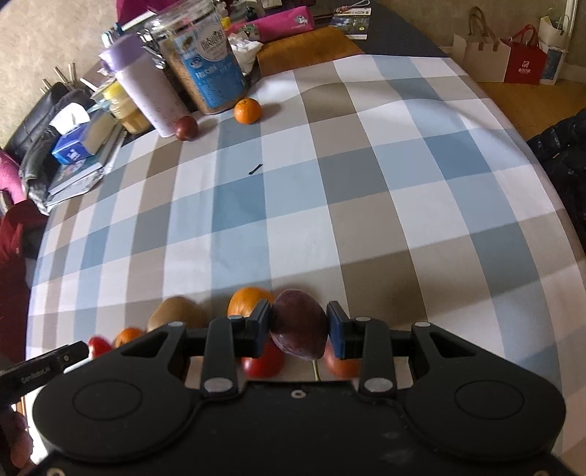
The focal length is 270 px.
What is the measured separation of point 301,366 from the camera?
0.699 ft

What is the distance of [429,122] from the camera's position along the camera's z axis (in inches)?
11.41

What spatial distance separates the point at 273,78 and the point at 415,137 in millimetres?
238

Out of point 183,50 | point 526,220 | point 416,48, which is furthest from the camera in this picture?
point 416,48

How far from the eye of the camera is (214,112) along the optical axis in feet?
1.277

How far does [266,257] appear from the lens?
26.5 cm

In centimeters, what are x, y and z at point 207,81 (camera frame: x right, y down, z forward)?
(-13.3, -23.0, 33.3)

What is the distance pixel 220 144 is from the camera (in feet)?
1.167

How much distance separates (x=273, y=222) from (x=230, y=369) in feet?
0.735

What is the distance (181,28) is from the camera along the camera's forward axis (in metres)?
0.250

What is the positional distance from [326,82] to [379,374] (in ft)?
1.279

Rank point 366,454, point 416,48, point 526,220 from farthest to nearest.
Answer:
1. point 416,48
2. point 526,220
3. point 366,454

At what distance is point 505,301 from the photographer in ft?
0.626

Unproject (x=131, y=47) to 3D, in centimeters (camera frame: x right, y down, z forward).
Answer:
(-23.4, -26.9, 25.5)

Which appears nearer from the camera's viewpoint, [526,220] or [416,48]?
[526,220]

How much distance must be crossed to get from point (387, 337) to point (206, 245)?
0.247 m

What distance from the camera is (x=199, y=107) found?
387mm

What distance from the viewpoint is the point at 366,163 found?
28.6 cm

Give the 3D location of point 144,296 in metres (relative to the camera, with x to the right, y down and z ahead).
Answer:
(-0.183, 0.066, 0.280)

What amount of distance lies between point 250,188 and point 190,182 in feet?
0.313

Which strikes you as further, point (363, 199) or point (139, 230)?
point (139, 230)

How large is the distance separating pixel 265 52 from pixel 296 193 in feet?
1.126

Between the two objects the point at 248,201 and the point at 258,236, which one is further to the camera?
the point at 248,201
